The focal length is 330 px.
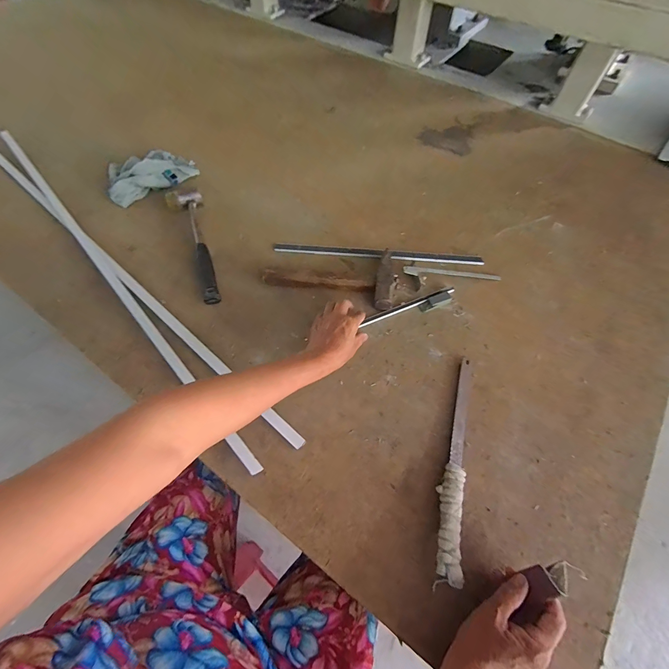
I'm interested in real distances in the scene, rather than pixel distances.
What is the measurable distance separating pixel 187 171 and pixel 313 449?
2.158 ft

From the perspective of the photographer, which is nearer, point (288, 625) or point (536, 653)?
point (536, 653)

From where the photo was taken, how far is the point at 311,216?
704mm

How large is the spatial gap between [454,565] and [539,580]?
0.294ft

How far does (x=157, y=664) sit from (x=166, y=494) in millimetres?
206

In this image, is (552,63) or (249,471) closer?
(249,471)

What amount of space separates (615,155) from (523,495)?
0.85 metres

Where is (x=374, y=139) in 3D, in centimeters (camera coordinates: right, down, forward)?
(10.2, -49.1, 84.1)

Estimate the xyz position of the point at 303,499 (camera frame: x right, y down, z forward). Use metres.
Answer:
(-0.042, 0.221, 0.448)

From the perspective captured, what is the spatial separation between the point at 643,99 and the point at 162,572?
152.0 centimetres

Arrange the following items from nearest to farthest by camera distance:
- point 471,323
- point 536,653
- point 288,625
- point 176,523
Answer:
point 536,653 → point 288,625 → point 176,523 → point 471,323

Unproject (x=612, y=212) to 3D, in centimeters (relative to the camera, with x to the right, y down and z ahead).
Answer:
(60.4, -26.4, 72.4)

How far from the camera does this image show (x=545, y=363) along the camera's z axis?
1.821 ft

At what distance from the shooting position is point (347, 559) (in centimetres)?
42.4

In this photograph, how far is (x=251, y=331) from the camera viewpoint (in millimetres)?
569

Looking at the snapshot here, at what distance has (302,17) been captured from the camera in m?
1.17

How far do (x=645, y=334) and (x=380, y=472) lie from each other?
20.64 inches

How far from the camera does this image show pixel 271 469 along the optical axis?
1.515ft

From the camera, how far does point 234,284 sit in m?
0.60

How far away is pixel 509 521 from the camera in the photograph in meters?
0.44

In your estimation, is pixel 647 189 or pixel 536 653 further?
pixel 647 189

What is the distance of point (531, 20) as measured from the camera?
64.2 centimetres

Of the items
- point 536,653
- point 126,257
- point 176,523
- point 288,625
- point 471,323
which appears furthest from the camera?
point 126,257
